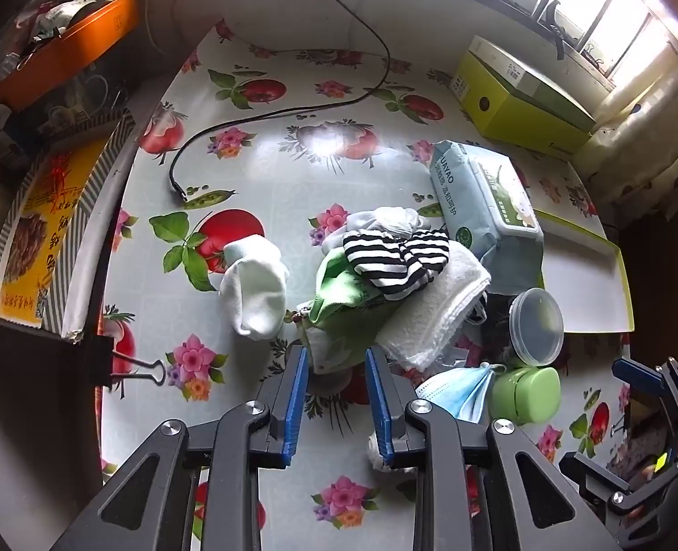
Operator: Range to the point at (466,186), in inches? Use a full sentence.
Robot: The point at (466,186) is at a depth of 9.5 inches.
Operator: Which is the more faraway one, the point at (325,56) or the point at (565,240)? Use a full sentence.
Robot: As for the point at (325,56) and the point at (565,240), the farther away is the point at (325,56).
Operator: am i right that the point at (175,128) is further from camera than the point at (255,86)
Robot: no
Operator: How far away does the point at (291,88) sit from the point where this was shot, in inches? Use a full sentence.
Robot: In camera coordinates, the point at (291,88) has a depth of 13.4 inches.
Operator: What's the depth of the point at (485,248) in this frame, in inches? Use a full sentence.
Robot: The camera depth at the point at (485,248) is 8.9 inches.
